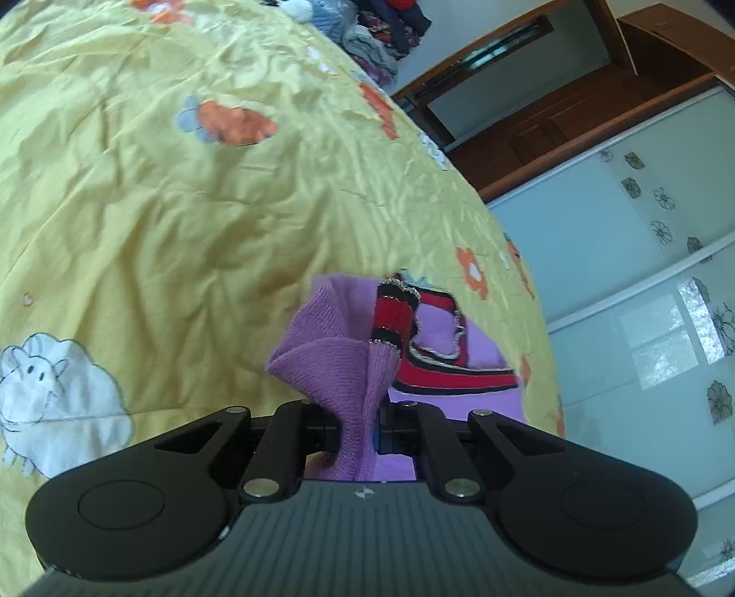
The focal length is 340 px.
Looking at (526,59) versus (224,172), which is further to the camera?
(526,59)

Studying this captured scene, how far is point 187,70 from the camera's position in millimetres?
201

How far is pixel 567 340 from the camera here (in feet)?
3.43

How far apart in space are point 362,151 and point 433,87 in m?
3.94

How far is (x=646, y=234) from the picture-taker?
37.03 inches

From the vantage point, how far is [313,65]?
1.284 feet

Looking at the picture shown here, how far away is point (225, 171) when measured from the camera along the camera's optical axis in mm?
210

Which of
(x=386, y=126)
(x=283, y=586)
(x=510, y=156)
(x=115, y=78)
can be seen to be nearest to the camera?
(x=283, y=586)

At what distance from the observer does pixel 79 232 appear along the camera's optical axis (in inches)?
4.72

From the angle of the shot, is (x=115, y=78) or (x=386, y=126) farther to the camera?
(x=386, y=126)

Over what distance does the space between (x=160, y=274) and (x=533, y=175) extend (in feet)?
5.67

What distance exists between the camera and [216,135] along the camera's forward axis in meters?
0.21

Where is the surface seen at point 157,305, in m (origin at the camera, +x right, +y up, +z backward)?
(-0.102, 0.002, -0.148)

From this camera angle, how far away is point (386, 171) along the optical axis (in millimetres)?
432

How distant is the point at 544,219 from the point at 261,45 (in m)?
1.40

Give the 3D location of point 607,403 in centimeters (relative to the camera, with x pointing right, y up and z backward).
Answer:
(76.2, -30.0, -84.6)

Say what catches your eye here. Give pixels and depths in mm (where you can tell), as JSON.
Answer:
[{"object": "small purple knit sweater", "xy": [331, 348]}, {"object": "wooden door", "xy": [573, 106], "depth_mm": 1870}, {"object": "sliding wardrobe", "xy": [643, 299], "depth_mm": 869}, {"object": "yellow bedsheet", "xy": [193, 206], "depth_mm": 181}]

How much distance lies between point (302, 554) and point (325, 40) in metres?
0.70
